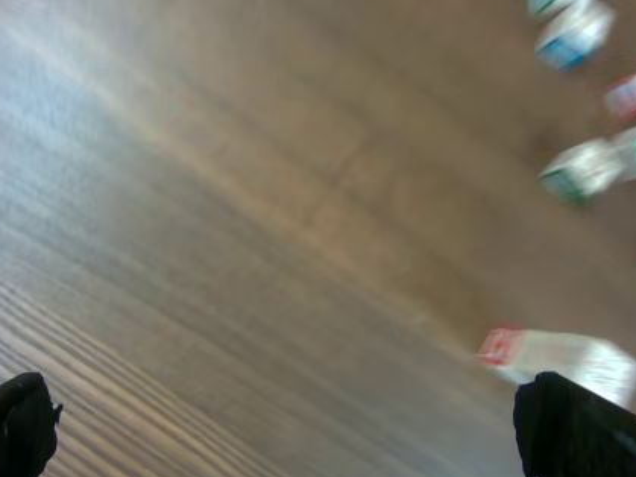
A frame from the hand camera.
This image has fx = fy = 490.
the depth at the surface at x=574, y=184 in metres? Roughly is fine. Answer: 0.37
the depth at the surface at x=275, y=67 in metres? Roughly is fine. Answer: 0.34
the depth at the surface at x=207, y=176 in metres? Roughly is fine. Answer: 0.32
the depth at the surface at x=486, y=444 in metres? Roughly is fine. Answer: 0.36
